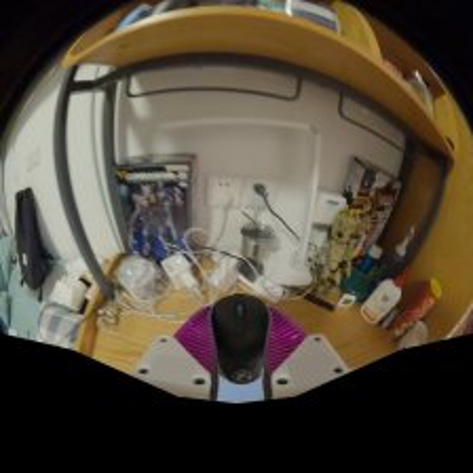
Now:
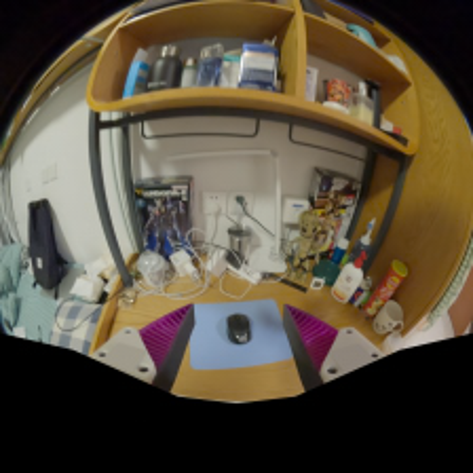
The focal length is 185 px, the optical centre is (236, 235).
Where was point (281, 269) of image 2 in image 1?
[306, 281]
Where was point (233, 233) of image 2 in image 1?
[248, 233]
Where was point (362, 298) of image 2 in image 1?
[391, 318]
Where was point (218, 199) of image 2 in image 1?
[230, 187]
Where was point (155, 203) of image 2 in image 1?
[142, 191]
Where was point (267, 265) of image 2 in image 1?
[288, 275]
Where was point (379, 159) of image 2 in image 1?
[417, 160]
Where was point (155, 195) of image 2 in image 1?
[142, 179]
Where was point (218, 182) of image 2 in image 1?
[231, 164]
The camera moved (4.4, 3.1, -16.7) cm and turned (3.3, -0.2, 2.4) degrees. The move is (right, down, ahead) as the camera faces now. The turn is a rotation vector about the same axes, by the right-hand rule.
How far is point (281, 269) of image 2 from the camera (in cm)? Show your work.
Same point in image 1: (306, 281)
Lens distortion: too large to triangulate
Estimated depth ≈ 66.4 cm
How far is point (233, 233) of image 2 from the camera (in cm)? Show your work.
Same point in image 1: (248, 233)
Lens distortion: small
Corrected for the turn = (248, 233) rotated by (-3.3, 0.2, -2.4) degrees = (249, 243)
Parallax in x = 249 - 233 = 16 px
Pixels from centre = 249 - 236 = 13 px
Depth = (focal length × move right - pixels from centre × move ahead) / parallax = (185 × 4.4 - 13 × (-16.7)) / 16 = (814 - (-217.1)) / 16 = 1031.1 / 16 = 64.4 cm
